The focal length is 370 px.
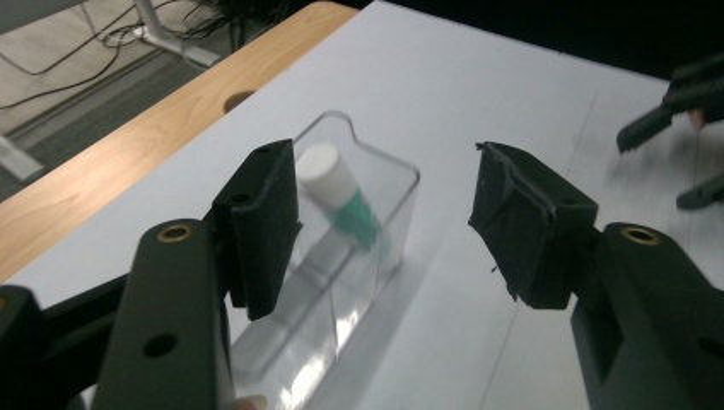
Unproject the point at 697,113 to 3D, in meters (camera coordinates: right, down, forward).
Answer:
(0.263, -0.072, 0.289)

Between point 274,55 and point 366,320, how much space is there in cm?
35.6

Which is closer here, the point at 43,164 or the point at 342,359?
the point at 342,359

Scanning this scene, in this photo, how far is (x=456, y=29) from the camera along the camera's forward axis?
46.2 centimetres

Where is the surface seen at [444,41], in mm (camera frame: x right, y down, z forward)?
(99, -196, 444)

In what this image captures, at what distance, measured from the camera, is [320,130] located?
0.643 feet

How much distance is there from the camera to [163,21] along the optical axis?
167.3 cm

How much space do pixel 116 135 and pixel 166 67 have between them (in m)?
1.356

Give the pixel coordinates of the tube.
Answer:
(338, 199)

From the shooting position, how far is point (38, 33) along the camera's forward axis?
1.633 metres

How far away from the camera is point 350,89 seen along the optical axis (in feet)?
1.255

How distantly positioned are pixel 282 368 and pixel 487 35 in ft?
1.495

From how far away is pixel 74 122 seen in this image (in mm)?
1287

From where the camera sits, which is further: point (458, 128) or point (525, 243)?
point (458, 128)

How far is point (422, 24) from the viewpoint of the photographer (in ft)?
1.536

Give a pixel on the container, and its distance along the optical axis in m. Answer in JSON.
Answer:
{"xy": [359, 257], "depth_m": 0.153}

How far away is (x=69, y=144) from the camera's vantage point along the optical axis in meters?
1.222

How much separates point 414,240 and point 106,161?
0.962ft

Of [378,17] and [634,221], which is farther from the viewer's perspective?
[378,17]
